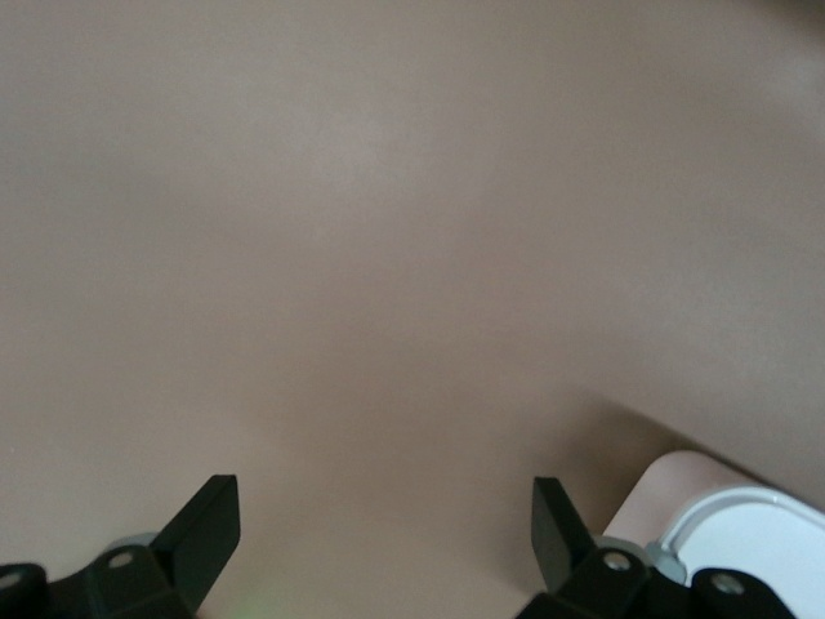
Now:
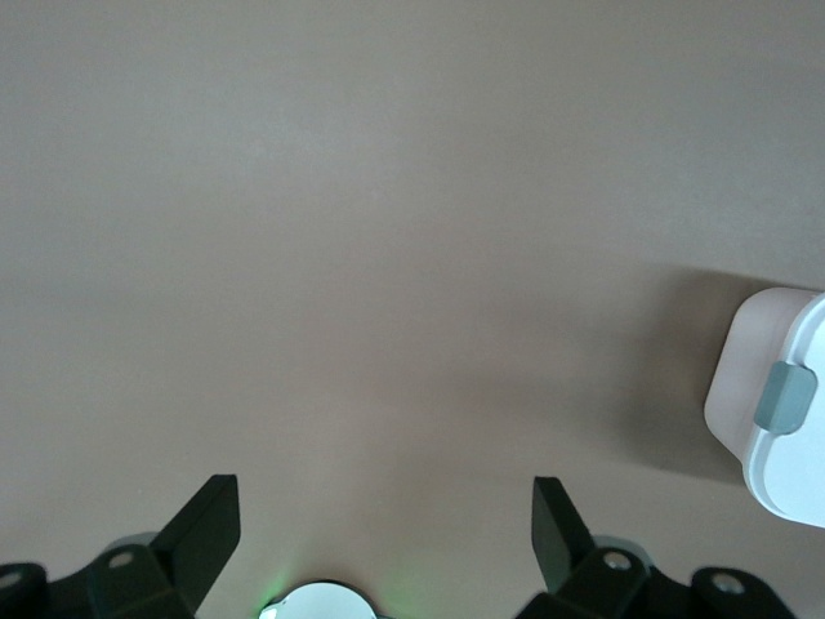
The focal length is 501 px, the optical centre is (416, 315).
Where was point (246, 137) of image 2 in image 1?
[210, 136]
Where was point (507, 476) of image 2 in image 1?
[374, 553]
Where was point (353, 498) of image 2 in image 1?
hidden
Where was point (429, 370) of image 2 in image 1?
[325, 422]
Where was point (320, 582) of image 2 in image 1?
hidden
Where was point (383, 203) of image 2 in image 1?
[325, 241]
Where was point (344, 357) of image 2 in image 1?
[245, 382]
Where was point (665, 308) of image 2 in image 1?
[582, 436]
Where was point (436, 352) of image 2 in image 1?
[337, 406]
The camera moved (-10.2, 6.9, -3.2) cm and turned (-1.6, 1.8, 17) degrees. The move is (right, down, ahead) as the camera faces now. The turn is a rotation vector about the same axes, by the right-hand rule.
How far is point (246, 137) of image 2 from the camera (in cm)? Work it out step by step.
In image 1: (210, 136)
Lens distortion: small
Without the rotation = (210, 136) rotated by (1.6, -1.8, -17) degrees = (143, 190)
Parallax in x = 143 - 246 = -103 px
Pixels from centre = 143 - 416 = -273 px
Depth = (focal length * move right - pixels from centre * move ahead) / parallax = (501 * (-10.2) - (-273) * (-3.2)) / (-103) = (-5110.2 - 873.6) / (-103) = -5983.8 / (-103) = 58.1 cm
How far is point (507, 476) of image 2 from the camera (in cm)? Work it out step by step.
In image 1: (374, 553)
Lens distortion: small
Without the rotation = (374, 553) rotated by (1.6, -1.8, -17) degrees = (428, 541)
Parallax in x = 428 - 507 = -79 px
Pixels from centre = 428 - 416 = 12 px
Depth = (focal length * move right - pixels from centre * move ahead) / parallax = (501 * (-10.2) - 12 * (-3.2)) / (-79) = (-5110.2 - (-38.4)) / (-79) = -5071.8 / (-79) = 64.2 cm
